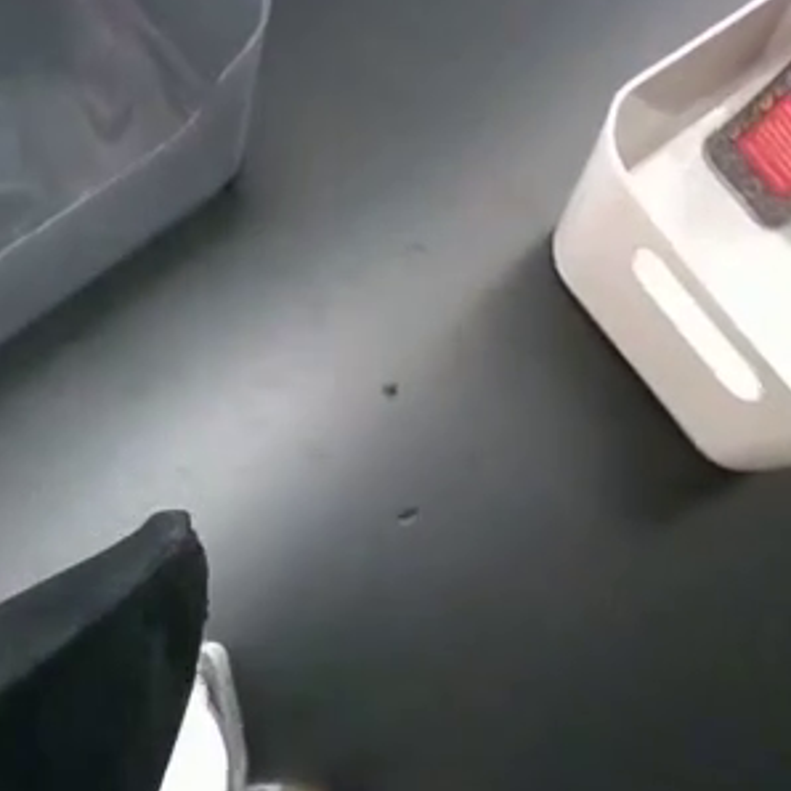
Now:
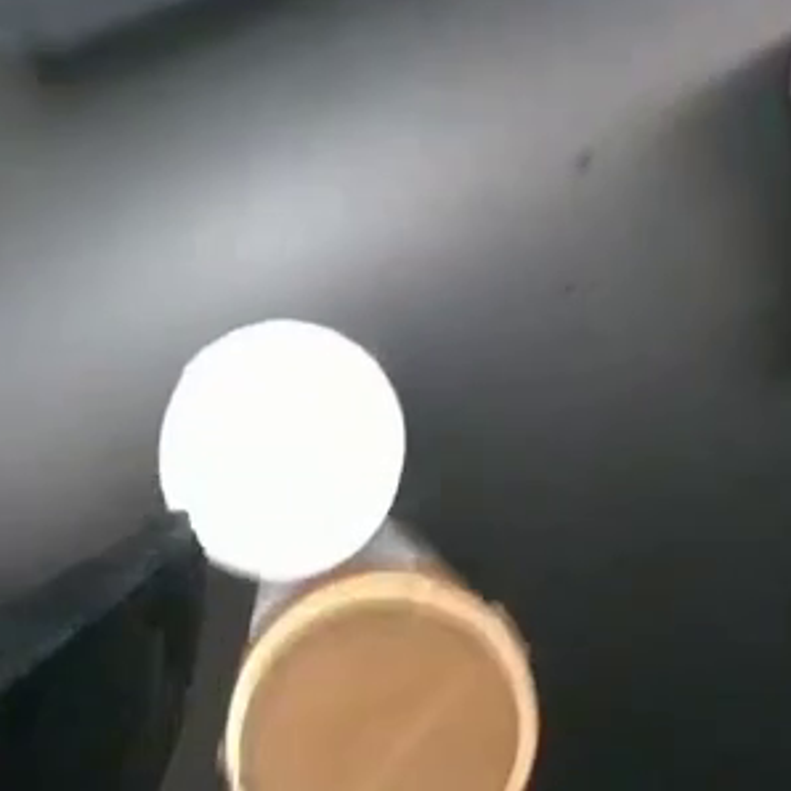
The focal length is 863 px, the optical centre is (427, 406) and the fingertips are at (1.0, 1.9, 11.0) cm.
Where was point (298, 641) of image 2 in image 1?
out of view
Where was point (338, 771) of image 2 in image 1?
out of view
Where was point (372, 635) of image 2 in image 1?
out of view
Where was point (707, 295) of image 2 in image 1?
[540, 477]
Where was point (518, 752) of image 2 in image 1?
out of view
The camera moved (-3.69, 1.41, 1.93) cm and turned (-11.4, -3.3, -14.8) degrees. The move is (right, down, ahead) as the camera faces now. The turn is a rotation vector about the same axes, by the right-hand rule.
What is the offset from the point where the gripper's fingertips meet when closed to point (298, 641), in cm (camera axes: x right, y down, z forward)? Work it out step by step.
Match in image 1: out of view, so can't triangulate
Estimated depth: about 14.2 cm
Right of the camera = (x - centre x) * depth / focal length = (298 - 427) * 14.2 / 863 = -2.1 cm
Down from the camera = (y - centre y) * depth / focal length = (641 - 406) * 14.2 / 863 = 3.9 cm
Offset = (right, down, depth) - fingertips = (-2.1, 3.9, 14.2) - (1.0, 1.9, 11.0) = (-3.1, 2.0, 3.2) cm
Would the fingertips close on that exact spot? no
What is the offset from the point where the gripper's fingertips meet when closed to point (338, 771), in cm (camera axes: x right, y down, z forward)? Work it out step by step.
Match in image 1: out of view, so can't triangulate
Estimated depth: about 14.2 cm
Right of the camera = (x - centre x) * depth / focal length = (338 - 427) * 14.2 / 863 = -1.5 cm
Down from the camera = (y - centre y) * depth / focal length = (771 - 406) * 14.2 / 863 = 6.0 cm
Offset = (right, down, depth) - fingertips = (-1.5, 6.0, 14.2) - (1.0, 1.9, 11.0) = (-2.5, 4.1, 3.2) cm
Would the fingertips close on that exact spot? no
